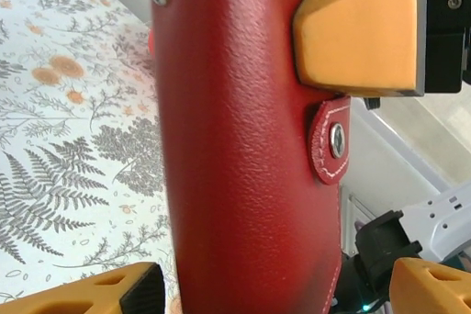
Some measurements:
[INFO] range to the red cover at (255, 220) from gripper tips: 32 millimeters
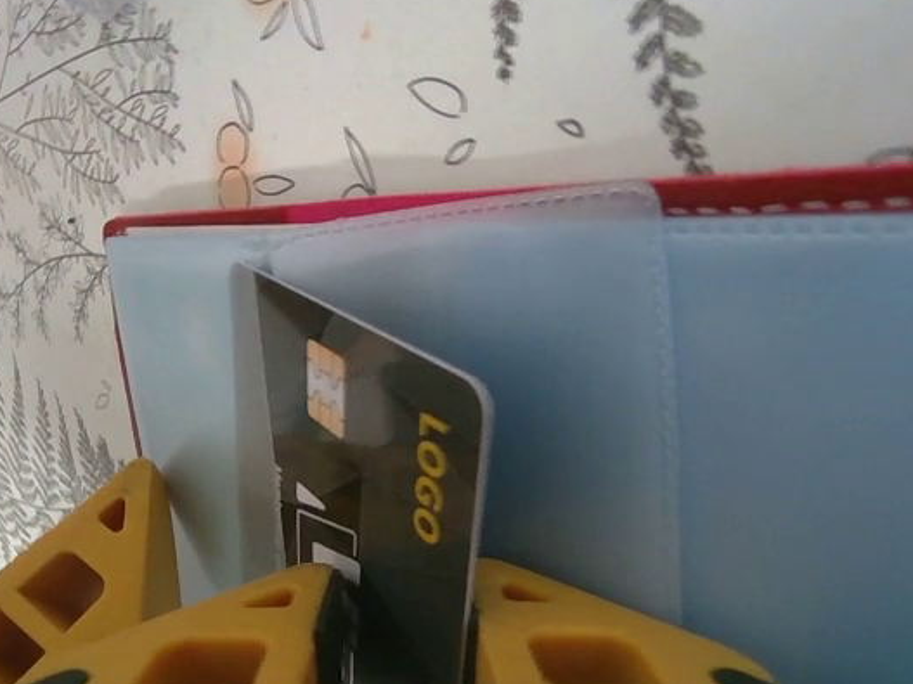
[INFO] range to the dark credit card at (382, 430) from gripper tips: 28 millimeters
